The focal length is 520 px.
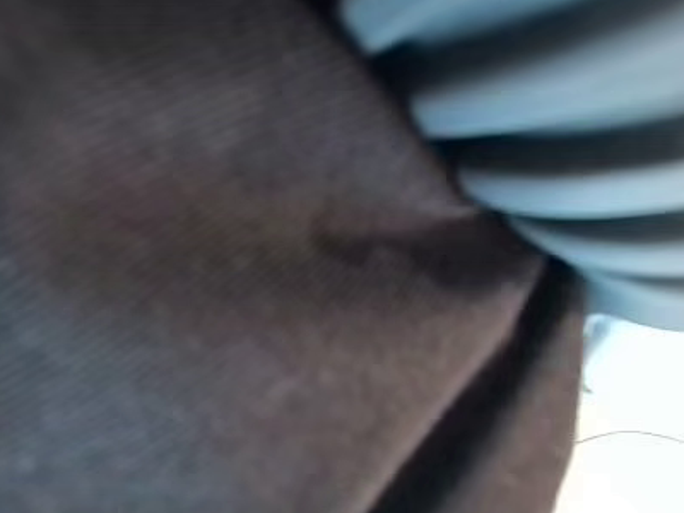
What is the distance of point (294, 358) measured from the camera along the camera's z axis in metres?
0.061

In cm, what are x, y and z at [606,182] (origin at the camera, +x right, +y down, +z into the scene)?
(3.1, -0.9, 6.6)

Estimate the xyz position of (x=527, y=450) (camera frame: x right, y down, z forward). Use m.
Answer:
(0.027, 0.028, 0.076)

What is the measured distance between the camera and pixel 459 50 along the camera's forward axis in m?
0.064

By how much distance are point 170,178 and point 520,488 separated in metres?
0.064

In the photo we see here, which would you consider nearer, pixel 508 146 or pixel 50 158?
pixel 50 158

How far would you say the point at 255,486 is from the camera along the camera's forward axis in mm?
60

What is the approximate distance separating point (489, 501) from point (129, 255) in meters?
0.059

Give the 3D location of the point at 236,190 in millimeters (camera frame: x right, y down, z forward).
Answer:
(-12, -7, 59)

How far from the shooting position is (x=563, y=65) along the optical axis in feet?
0.197

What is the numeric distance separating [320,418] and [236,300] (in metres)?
0.019

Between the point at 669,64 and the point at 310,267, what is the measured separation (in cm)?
4.3

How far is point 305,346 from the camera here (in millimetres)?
61

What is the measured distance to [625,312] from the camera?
0.286 feet

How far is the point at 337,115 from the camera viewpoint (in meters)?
0.062

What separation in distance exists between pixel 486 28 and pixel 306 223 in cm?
3.0

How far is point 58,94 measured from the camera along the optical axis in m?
0.051

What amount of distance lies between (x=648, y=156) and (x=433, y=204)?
0.024 m

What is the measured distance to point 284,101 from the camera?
60mm

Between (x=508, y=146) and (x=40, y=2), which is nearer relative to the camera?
(x=40, y=2)
